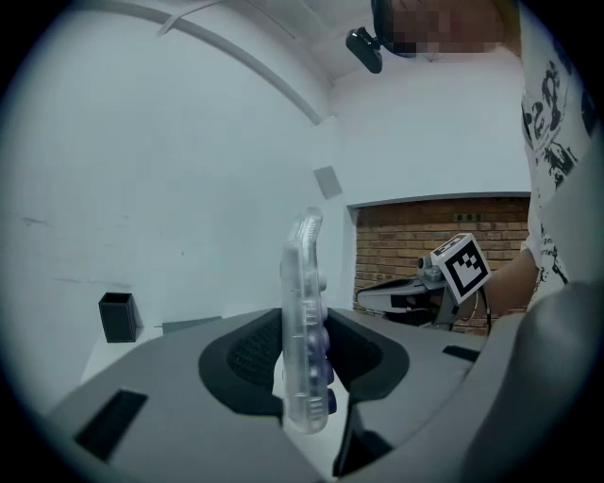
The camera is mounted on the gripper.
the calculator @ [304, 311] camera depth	3.3in
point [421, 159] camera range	29.3in
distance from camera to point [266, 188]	29.2in
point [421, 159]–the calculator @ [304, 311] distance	47.7in
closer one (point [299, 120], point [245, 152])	point [245, 152]
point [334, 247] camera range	42.0in
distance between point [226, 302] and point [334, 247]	31.5in
